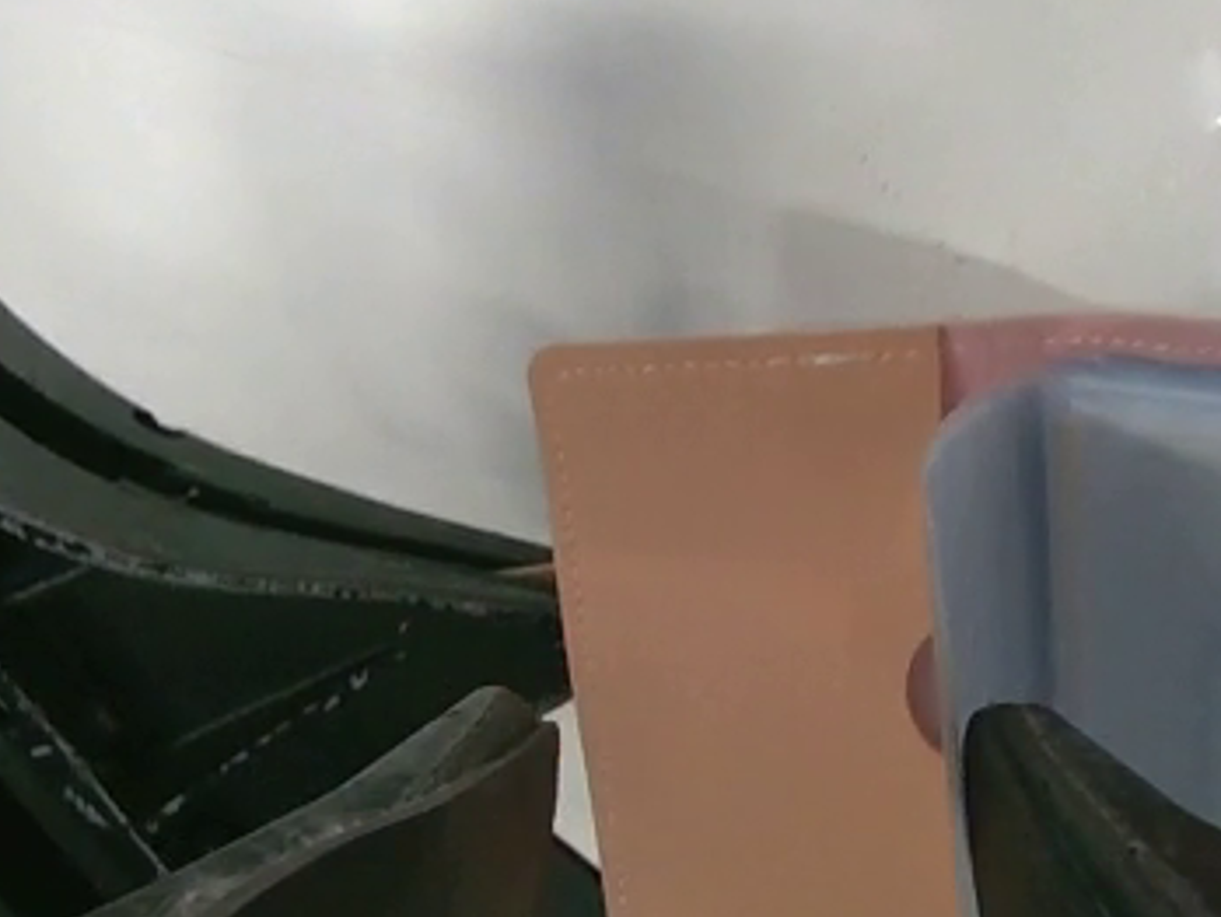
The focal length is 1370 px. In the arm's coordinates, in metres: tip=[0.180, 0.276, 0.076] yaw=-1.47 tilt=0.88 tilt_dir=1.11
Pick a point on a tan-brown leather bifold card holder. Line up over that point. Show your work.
Tan-brown leather bifold card holder: at (736, 498)
Going straight down, the gripper lands at: (969, 613)
Offset right in the image ≈ -0.035 m
Offset up in the image ≈ 0.008 m
Image right, in the arm's axes = (cos(yaw), sin(yaw)) = (cos(-1.47), sin(-1.47)) = (0.101, -0.995)
Image up, in the arm's axes = (-sin(yaw), cos(yaw)) = (0.995, 0.101)
Move = offset right · image right + offset up · image up = -0.035 · (0.101, -0.995) + 0.008 · (0.995, 0.101) = (0.004, 0.036) m
Goal = tip + move = (0.180, 0.276) + (0.004, 0.036) = (0.184, 0.312) m
Distance to move = √(0.004² + 0.036²) = 0.036 m
Lined up before moving (within 0.02 m)? 0.036 ≥ 0.02, so no
